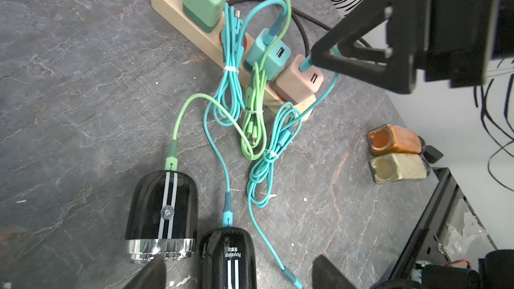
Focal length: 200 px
Prompt: If the hand keeps moving straight where it points, how far until the fingertips are level with the black shaver at [228, 280]? In cm, please. Roughly is fine. Tell me briefly.
Response: 4 centimetres along the approach axis.

Prompt: How far above or below the gripper's pointing line is the black shaver at [228, 280] in the wrist camera image? In cm, please. Roughly is fine. Answer in a sentence.
Response: Nudge it 8 centimetres down.

Prompt: How far sideways must you move the gripper to be aligned with the black shaver at [228, 280]? In cm, please. Roughly is fine. Answer in a sentence.
Response: My estimate is 1 centimetre to the left.

